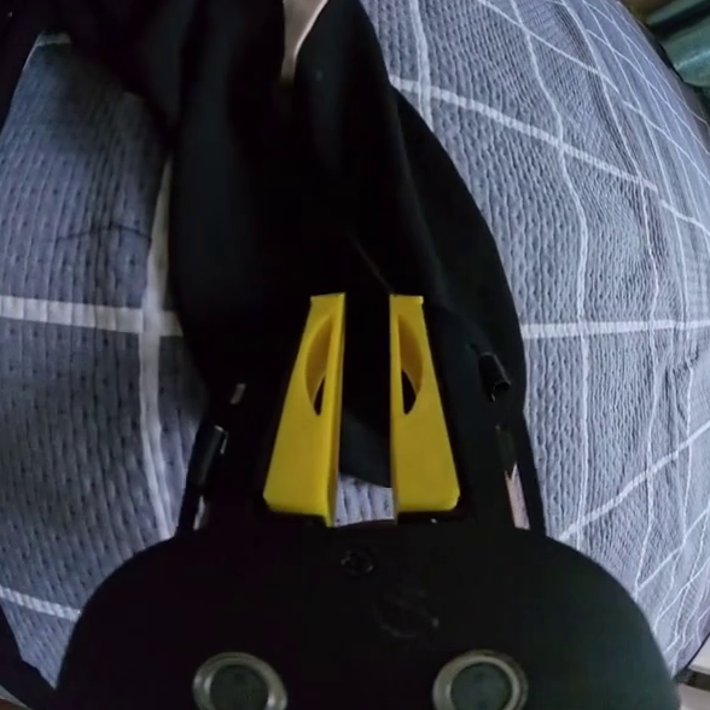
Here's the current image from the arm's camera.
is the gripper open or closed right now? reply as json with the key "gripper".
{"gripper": "open"}
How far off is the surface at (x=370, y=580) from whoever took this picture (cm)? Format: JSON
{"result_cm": 4.8}
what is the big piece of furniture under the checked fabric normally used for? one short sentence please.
it's normally used for sleeping or resting on.
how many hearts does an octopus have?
three hearts
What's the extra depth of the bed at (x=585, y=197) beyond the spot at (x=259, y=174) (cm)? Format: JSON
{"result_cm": 9.5}
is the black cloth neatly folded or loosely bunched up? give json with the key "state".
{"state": "loosely bunched up"}
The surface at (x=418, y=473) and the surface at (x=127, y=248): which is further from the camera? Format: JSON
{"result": "surface at (x=127, y=248)"}
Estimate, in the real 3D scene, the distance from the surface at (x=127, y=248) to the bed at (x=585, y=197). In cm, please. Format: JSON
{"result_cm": 33.7}
